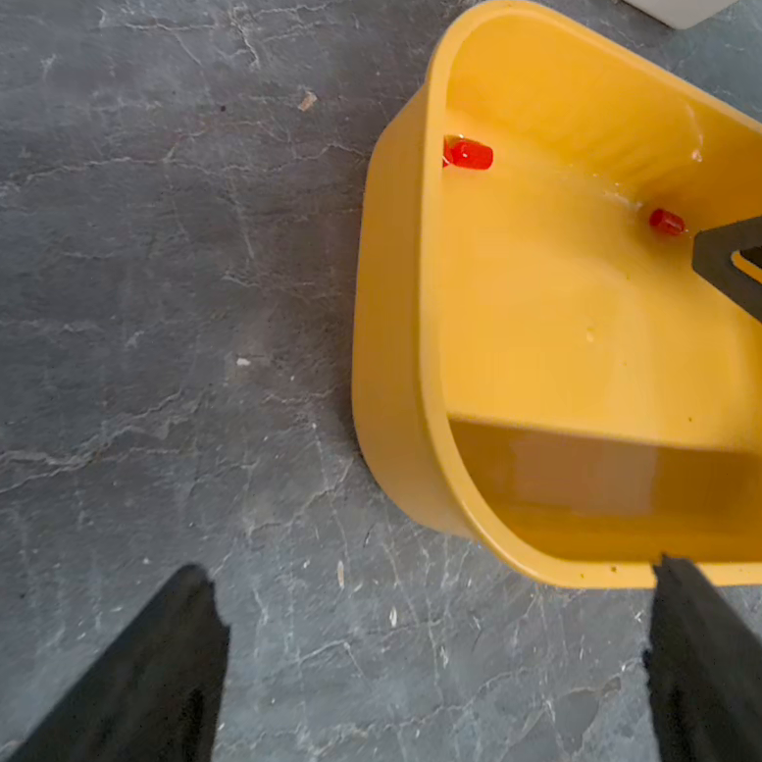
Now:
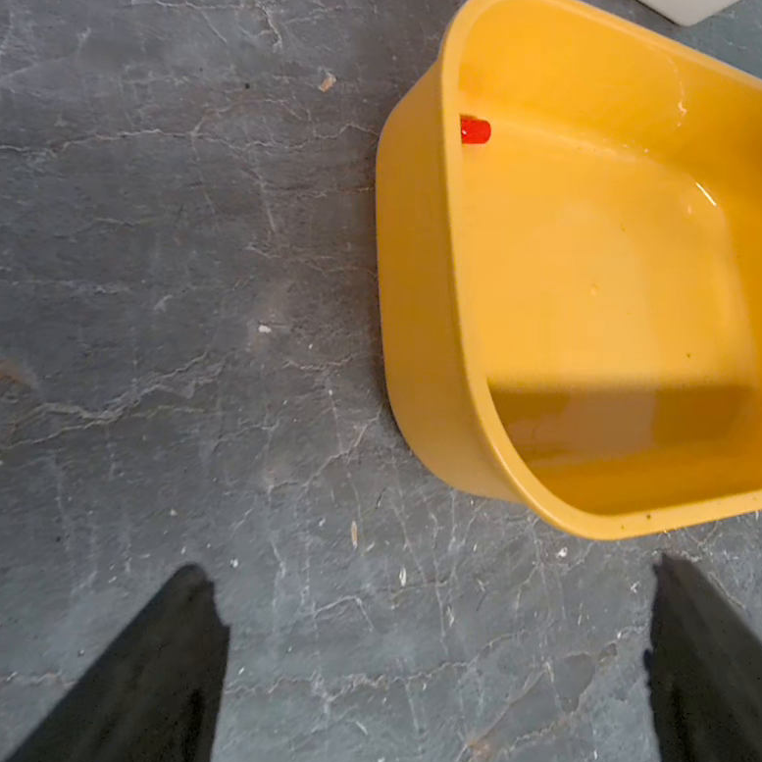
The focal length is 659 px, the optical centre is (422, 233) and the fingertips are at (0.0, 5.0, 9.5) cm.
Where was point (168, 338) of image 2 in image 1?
[140, 376]
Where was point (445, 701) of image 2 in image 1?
[440, 748]
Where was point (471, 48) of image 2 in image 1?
[461, 67]
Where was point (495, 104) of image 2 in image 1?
[495, 130]
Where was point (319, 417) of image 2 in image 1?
[302, 452]
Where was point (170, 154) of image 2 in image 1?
[140, 183]
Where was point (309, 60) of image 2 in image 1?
[288, 79]
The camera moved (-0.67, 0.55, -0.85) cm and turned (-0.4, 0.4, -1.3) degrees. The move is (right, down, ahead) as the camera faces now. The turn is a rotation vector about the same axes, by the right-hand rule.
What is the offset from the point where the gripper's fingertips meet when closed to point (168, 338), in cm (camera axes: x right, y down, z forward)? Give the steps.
In image 1: (140, 376)
Lens distortion: small
Corrected for the turn = (140, 376) rotated by (0.4, -0.4, 1.3) degrees = (132, 365)
Disparity in x = 132 − 168 = -36 px
Pixels from centre = 132 − 422 = -290 px
Depth = (focal length × move right − pixels from centre × move ahead) / disparity = (659 × (-0.67) − (-290) × (-0.85)) / (-36) = (-441.53 − 246.5) / (-36) = -688.03 / (-36) = 19.1 cm
Right of the camera = (x − centre x) × depth / focal length = (168 − 422) × 19.1 / 659 = -7.4 cm
Down from the camera = (y − centre y) × depth / focal length = (338 − 233) × 19.1 / 659 = 3.0 cm
From the fingertips = (right, down, depth) − fingertips = (-7.4, 3.0, 19.1) − (0.0, 5.0, 9.5) = (-7.4, -2.0, 9.6) cm
Between the fingers? no
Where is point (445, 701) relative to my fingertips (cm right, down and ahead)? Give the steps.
In image 1: (440, 748)
Lens distortion: small
Corrected for the turn = (440, 748) rotated by (0.4, -0.4, 1.3) degrees = (424, 741)
Disparity in y = 741 − 701 = 40 px
Pixels from centre = 741 − 233 = 508 px
Depth = (focal length × move down − pixels from centre × move ahead) / disparity = (659 × 0.55 − 508 × (-0.85)) / 40 = (362.45 − (-431.8)) / 40 = 794.25 / 40 = 19.9 cm
Right of the camera ≈ 0.7 cm
Down from the camera ≈ 13.3 cm
From the fingertips = (right, down, depth) − fingertips = (0.7, 13.3, 19.9) − (0.0, 5.0, 9.5) = (0.7, 8.3, 10.4) cm
Between the fingers? no
